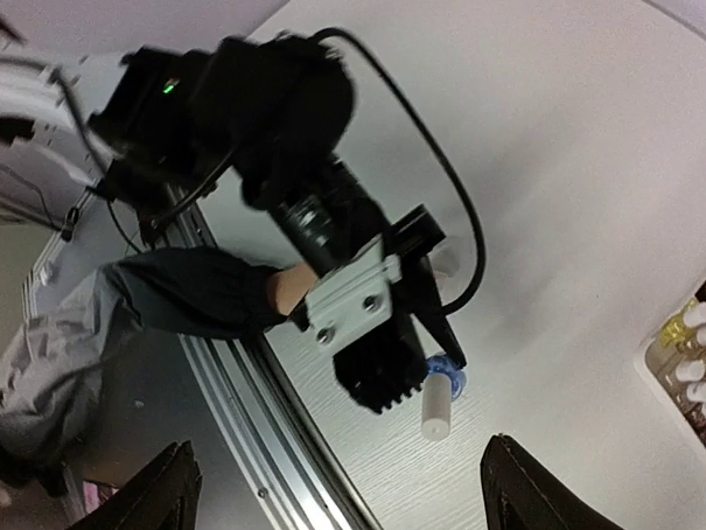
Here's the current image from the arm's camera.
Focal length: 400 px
Of the point at (238, 70) and the point at (170, 424), the more remote from the camera is the point at (170, 424).
The z-distance from the camera to the point at (585, 295) is 34.2 centimeters.
The distance of the point at (449, 500) from the point at (594, 457) is about 14.5 centimeters.
The vector from the point at (585, 295) to the point at (135, 356) has a length of 60.4 centimeters.
The camera is separated from the point at (594, 457) by 29.6 centimeters.
The camera is separated from the point at (135, 356) by 54.6 centimeters.
The distance from the point at (170, 424) to the point at (375, 468) is 29.3 centimeters.
The depth of the point at (449, 500) is 33.9 centimeters.
